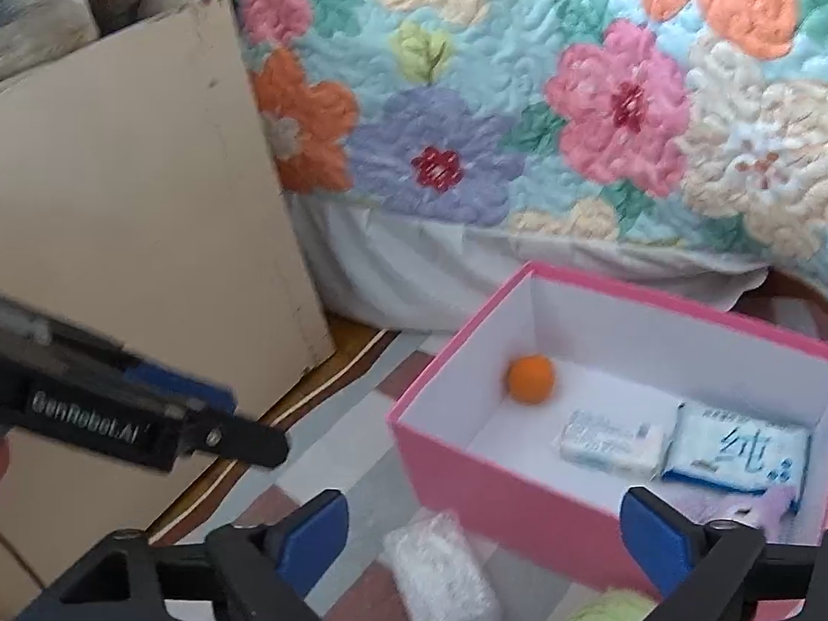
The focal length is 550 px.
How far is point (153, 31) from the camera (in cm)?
29.2
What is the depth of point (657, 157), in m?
0.407
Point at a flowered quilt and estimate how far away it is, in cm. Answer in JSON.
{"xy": [817, 68], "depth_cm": 24.5}
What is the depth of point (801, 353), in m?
0.370
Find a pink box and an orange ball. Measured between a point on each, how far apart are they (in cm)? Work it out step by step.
Pink box: pixel (630, 350), depth ≈ 47.6 cm
Orange ball: pixel (531, 373), depth ≈ 48.2 cm
Gap in the image plane ≈ 9.0 cm
Depth gap = 48.2 - 47.6 = 0.6 cm
Straight-line distance = √(gap in the image plane² + depth gap²) = √(9.0² + 0.6²) = 9.0 cm
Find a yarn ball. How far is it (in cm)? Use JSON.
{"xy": [609, 619], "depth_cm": 28.2}
